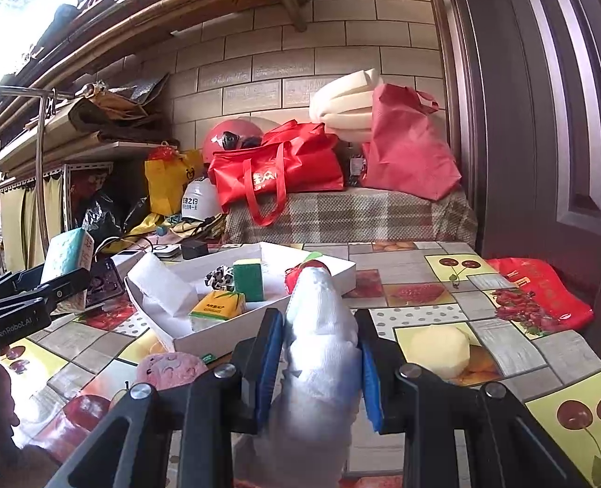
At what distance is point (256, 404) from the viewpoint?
6.9cm

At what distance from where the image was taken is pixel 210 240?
96.3cm

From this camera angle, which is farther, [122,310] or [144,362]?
[122,310]

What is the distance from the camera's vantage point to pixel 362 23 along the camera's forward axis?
0.942m

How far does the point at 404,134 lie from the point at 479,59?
0.351 meters

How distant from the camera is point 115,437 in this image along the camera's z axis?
48mm

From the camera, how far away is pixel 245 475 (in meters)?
0.068

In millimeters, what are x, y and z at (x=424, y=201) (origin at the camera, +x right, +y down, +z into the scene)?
(327, -113, 704)

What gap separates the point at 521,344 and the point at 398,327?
15.7 centimetres

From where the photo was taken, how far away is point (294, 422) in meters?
0.073

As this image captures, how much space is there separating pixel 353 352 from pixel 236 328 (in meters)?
0.231

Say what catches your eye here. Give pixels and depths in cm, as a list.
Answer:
- red bag [540,295]: 49.6 cm
- patterned cloth [219,276]: 45.1 cm
- pale yellow soft ball [442,348]: 23.1 cm
- pink plush [172,369]: 20.8 cm
- yellow tissue pack [218,309]: 33.9 cm
- white cloth [321,346]: 9.1 cm

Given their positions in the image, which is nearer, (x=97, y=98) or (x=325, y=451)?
(x=325, y=451)

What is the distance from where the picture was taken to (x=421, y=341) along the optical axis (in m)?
0.252

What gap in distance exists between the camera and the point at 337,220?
808 mm

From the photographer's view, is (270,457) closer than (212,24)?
Yes

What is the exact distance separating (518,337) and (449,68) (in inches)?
36.35

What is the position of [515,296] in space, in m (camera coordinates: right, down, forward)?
(0.329, 0.082, 0.346)
